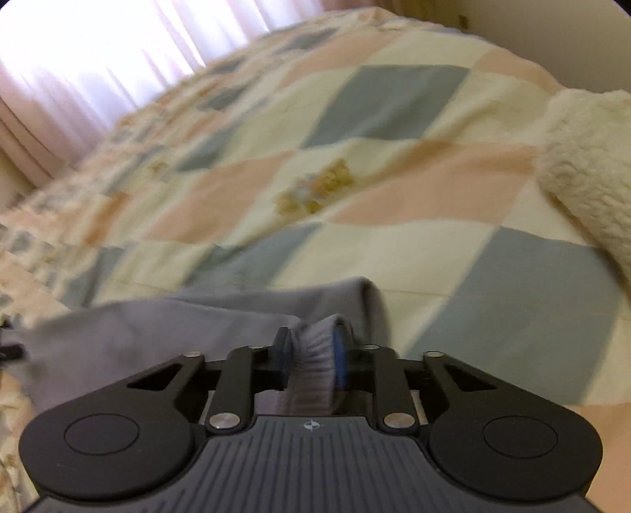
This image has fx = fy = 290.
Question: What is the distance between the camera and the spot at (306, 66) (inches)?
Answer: Approximately 14 in.

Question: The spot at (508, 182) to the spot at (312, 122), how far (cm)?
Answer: Somewhere around 23 cm.

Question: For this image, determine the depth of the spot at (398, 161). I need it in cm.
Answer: 27 cm from the camera.

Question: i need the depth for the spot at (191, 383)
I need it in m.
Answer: That's 0.07 m.

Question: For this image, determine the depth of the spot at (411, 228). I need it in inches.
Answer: 8 in, roughly.

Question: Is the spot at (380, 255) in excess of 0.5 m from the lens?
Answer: Nope

